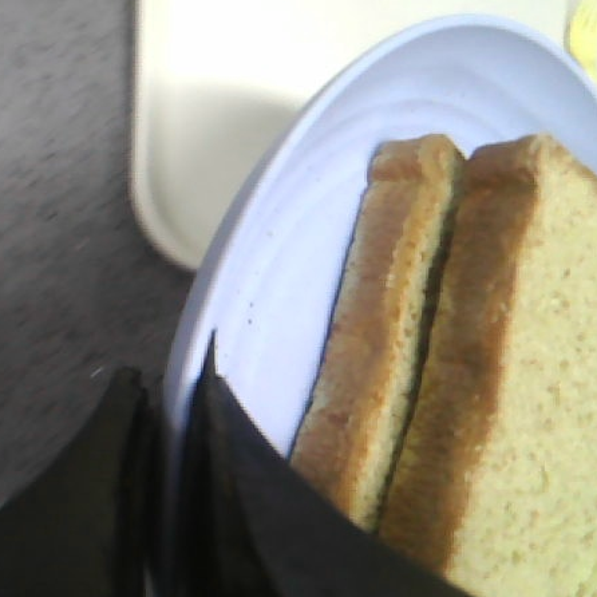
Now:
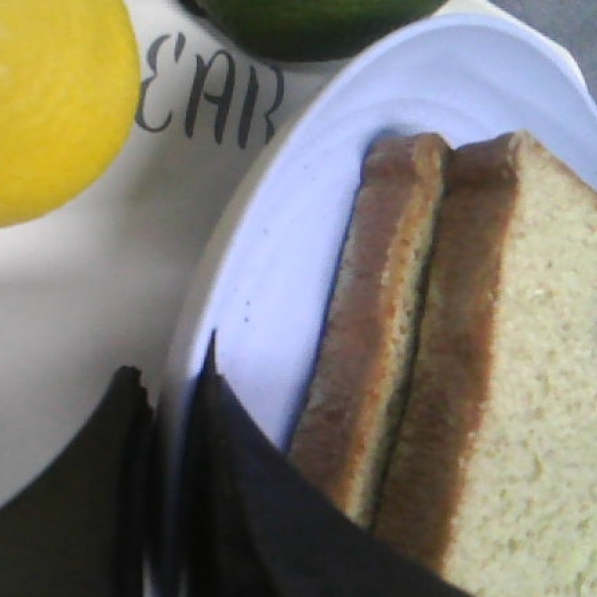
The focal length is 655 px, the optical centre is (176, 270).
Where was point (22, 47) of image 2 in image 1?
out of view
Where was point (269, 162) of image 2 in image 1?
moved
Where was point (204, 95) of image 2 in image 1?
out of view
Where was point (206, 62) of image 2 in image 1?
out of view
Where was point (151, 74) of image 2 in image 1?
out of view
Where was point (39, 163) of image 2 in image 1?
out of view
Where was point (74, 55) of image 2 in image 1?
out of view
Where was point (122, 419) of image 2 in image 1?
on the gripper
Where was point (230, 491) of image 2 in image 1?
on the gripper
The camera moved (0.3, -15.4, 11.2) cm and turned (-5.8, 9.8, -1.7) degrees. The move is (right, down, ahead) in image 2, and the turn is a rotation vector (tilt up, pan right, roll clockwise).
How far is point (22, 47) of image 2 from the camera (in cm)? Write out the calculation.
In image 1: out of view, so can't triangulate
Depth by eye ≈ 9.6 cm
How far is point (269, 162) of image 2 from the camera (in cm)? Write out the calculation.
In image 1: it moved, so can't triangulate
Depth by eye ≈ 12.4 cm
